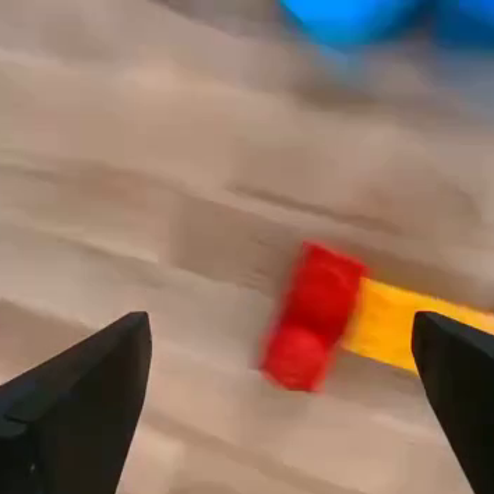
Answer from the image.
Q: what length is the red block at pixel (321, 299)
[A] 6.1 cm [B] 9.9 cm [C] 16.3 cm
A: A
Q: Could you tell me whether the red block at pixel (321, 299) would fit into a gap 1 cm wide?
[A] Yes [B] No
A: B
